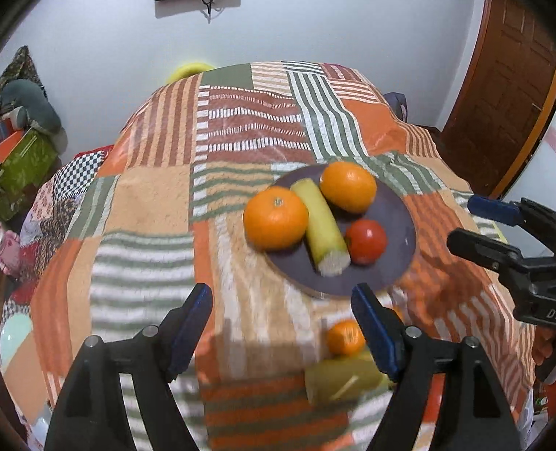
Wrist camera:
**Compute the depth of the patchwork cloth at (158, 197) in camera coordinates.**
28 centimetres.

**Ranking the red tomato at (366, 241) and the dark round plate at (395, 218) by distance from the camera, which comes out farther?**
The dark round plate.

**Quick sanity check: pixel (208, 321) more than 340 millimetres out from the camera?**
No.

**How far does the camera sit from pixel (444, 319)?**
18 centimetres.

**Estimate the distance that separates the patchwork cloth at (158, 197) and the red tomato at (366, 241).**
27 centimetres.

